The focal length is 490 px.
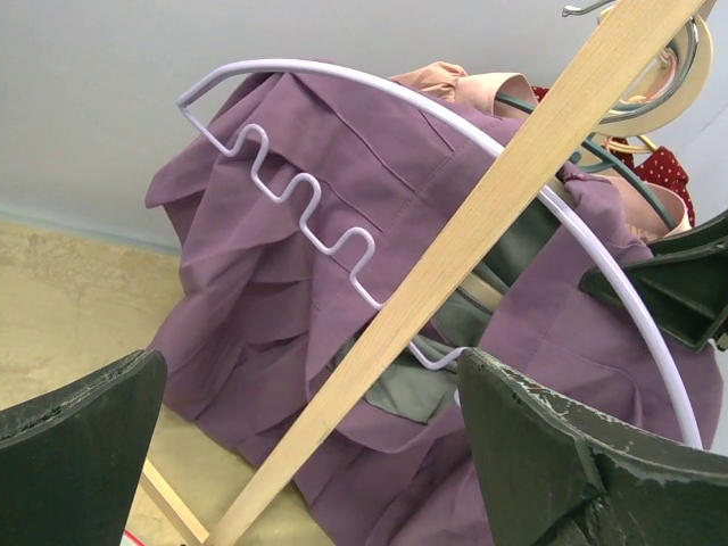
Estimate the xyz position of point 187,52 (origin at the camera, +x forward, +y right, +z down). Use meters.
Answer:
(0.599, -0.222, -0.276)

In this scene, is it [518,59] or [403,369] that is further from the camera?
[518,59]

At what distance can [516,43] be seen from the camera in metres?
0.69

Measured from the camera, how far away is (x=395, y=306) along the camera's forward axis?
26.9cm

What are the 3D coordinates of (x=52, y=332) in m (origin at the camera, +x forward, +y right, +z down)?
(0.572, -0.382, 0.073)

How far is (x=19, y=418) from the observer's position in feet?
0.28

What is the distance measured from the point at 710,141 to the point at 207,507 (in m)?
1.00

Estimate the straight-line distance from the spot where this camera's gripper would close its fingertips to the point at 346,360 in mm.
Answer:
156

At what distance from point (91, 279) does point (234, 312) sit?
33.8 centimetres

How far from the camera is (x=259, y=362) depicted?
49.9cm

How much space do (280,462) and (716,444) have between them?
0.78 m

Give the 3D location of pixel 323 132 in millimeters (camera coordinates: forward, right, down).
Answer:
(380, -32, -109)

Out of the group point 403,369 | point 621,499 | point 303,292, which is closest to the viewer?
point 621,499

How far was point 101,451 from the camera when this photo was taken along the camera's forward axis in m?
0.10

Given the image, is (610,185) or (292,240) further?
(292,240)

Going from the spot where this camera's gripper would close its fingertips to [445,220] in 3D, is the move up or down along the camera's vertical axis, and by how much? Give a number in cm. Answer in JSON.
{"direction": "up", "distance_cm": 6.4}

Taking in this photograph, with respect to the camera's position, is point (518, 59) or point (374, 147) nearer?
point (374, 147)

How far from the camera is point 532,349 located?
34.4 centimetres

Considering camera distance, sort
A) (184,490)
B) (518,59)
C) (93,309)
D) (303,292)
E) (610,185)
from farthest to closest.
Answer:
(518,59) > (93,309) > (184,490) > (303,292) > (610,185)

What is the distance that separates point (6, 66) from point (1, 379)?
372 millimetres

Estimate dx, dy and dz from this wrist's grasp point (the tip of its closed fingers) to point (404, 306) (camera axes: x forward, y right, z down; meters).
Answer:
(0.118, 0.038, -0.008)

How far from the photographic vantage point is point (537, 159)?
210 millimetres

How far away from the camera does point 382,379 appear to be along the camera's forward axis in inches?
15.13

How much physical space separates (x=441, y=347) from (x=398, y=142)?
156mm

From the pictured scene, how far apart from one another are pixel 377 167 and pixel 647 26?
0.693 ft

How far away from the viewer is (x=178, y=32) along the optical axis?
581 millimetres

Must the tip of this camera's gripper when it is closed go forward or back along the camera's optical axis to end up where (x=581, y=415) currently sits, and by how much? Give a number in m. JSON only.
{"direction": "back", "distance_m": 0.053}
